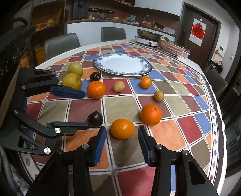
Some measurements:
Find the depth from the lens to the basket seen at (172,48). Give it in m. 0.578 meters
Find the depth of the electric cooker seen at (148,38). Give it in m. 0.668 meters
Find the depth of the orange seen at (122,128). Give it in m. 0.129 meters
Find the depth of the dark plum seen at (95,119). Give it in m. 0.140 meters
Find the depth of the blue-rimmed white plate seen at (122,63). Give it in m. 0.331 meters
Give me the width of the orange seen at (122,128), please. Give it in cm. 3.7 centimeters
